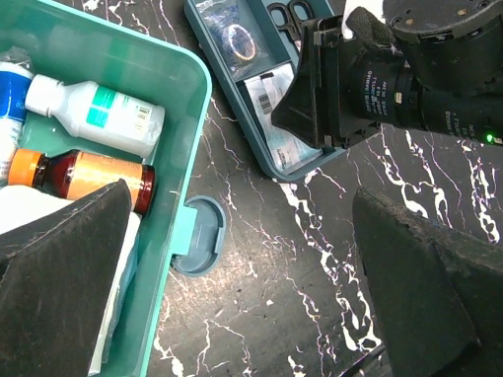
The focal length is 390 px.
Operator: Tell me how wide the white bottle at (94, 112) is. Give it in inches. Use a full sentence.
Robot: The real-world width of the white bottle at (94, 112) is close to 1.6 in.
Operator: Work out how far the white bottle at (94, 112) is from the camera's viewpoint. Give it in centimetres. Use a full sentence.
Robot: From the lens, the white bottle at (94, 112) is about 28.7 cm away.
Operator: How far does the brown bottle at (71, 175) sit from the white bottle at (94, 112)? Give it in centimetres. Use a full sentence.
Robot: The real-world distance between the white bottle at (94, 112) and the brown bottle at (71, 175) is approximately 4.9 cm.
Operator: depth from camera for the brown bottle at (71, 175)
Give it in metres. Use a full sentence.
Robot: The estimated depth of the brown bottle at (71, 175) from the camera is 0.270 m.
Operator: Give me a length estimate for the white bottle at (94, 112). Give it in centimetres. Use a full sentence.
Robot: The actual length of the white bottle at (94, 112) is close to 10.0 cm.
